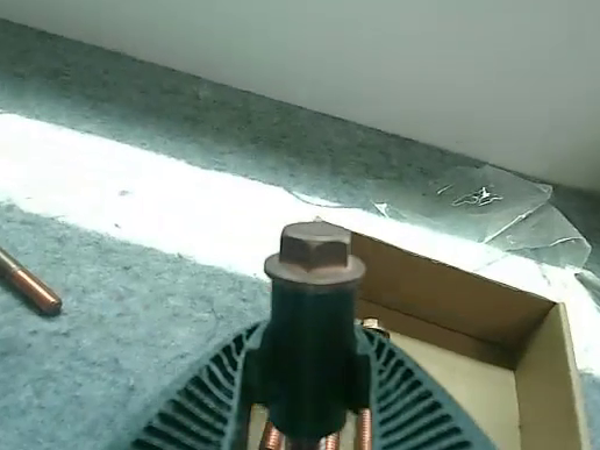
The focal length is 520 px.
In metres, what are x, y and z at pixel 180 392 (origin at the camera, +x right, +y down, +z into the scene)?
(-0.021, 0.030, 0.096)

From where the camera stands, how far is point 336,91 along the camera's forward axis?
47.6cm

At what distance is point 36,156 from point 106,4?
0.17 meters

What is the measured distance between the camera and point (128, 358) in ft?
0.87

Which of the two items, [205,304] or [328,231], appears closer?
[328,231]

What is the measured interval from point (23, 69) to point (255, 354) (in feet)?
1.35

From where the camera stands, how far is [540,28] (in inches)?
16.20

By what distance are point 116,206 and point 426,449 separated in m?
0.30

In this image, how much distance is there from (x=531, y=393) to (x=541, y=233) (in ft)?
0.47

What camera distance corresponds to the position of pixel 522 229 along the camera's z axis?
0.38 metres

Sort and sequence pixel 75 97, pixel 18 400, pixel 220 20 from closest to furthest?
pixel 18 400
pixel 75 97
pixel 220 20

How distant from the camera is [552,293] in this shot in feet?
1.22

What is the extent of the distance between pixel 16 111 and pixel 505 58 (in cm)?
37.9

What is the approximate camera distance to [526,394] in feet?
0.94

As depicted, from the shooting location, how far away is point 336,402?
0.11 meters

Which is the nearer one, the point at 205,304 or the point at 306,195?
the point at 205,304

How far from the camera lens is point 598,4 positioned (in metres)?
0.39

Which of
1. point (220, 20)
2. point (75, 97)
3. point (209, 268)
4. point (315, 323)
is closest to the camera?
point (315, 323)

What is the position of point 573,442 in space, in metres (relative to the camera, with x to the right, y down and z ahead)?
(0.124, 0.099, 0.229)

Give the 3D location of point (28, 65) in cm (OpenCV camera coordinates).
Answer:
(-21.5, -12.7, 43.9)

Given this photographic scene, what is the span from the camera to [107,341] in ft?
0.88

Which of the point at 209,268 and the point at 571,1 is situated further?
the point at 571,1

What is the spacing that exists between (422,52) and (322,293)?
0.39m
